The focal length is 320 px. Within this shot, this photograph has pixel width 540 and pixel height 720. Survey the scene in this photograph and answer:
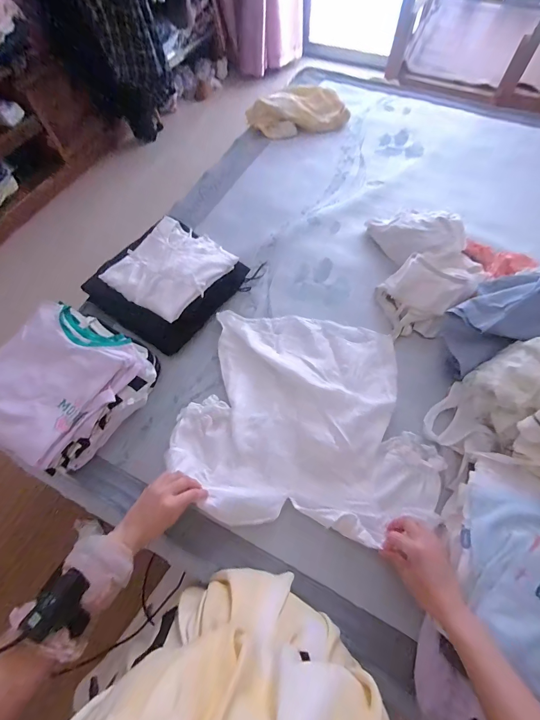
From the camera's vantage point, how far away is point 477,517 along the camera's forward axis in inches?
19.99

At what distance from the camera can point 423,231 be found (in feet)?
2.601

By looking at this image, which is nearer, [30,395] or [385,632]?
[385,632]

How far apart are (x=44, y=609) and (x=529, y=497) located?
68.1cm

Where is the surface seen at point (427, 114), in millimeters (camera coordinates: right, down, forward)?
(586, -911, 1174)

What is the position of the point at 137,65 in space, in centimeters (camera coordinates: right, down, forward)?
(-64.3, -142.9, 153.6)

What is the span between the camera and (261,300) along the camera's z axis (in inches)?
32.79

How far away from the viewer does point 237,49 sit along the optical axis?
2.097m

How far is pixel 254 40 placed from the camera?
2009 mm

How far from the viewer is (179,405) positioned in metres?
0.705

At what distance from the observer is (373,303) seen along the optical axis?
812mm

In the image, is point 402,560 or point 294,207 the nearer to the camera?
point 402,560

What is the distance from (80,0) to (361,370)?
1.916m

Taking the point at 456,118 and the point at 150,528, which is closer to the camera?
the point at 150,528

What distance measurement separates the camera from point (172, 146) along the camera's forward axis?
6.173 feet

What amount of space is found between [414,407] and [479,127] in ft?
3.674

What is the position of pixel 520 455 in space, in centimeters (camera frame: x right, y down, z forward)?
(42.1, 16.1, 53.2)

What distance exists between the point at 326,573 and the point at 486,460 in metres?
0.348

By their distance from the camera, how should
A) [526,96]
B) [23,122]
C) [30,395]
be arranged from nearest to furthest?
[30,395]
[526,96]
[23,122]

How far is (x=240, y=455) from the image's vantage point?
63.1 centimetres

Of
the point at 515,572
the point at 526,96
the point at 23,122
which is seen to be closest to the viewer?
the point at 515,572

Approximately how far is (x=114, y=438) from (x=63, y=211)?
5.116ft

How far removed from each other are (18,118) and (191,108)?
993 mm
